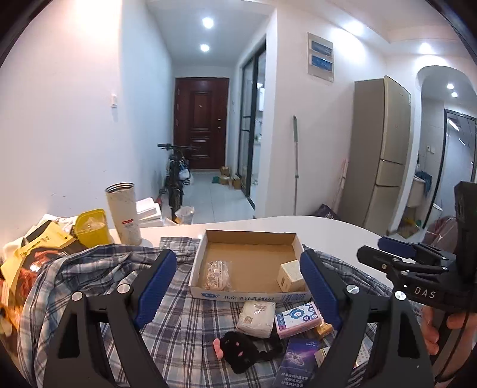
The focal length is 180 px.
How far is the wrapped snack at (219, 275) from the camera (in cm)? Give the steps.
Actual size ≈ 4.3 cm
Endpoints: (206, 275), (229, 275)
Size in pixels = 229 - 206 = 23 px
Depth = focal length · actual size / size in pixels = 180 · 4.3 / 23 = 33.7 cm
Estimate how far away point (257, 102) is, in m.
2.247
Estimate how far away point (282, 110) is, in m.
1.421
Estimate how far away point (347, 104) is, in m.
1.478
